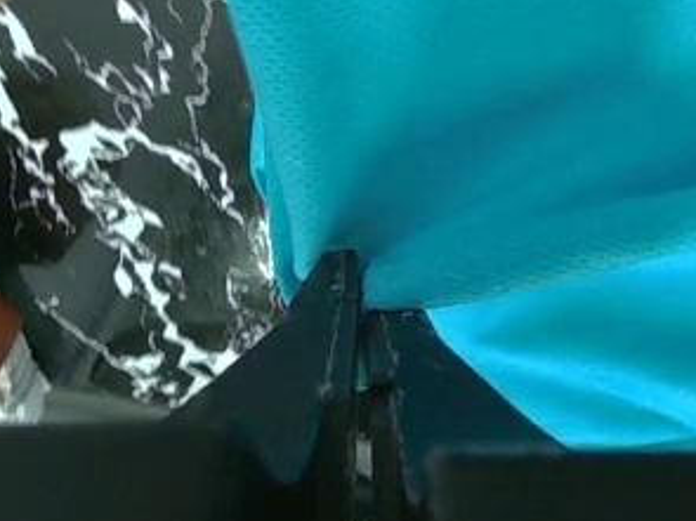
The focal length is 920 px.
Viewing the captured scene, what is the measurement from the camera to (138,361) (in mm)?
366

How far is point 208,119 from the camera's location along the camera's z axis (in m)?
0.246

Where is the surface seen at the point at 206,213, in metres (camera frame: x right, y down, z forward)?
(-0.043, -0.015, 0.280)

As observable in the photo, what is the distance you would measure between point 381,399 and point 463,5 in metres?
0.079

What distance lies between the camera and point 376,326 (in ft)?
0.363

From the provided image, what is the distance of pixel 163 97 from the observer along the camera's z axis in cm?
24.4

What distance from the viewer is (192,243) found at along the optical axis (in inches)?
11.57

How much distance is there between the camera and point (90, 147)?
0.268 m

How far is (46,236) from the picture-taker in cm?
31.2

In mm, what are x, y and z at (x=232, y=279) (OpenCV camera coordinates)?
(-37, 6, 304)

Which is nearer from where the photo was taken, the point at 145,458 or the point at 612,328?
the point at 145,458

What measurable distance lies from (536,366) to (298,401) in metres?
0.176

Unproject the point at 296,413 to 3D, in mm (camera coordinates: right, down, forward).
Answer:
(-5, 13, 84)

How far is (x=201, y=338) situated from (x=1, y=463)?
308mm

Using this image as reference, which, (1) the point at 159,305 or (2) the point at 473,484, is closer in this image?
(2) the point at 473,484

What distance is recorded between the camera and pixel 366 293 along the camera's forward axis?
12.4cm

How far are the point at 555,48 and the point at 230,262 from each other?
0.534 ft

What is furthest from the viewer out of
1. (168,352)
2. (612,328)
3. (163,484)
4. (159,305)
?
(168,352)

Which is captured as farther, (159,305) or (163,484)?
(159,305)

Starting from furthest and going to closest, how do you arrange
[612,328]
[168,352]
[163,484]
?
[168,352]
[612,328]
[163,484]

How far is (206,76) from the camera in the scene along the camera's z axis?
0.234 m

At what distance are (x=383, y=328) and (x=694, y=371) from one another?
166mm

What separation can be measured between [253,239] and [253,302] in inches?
1.36
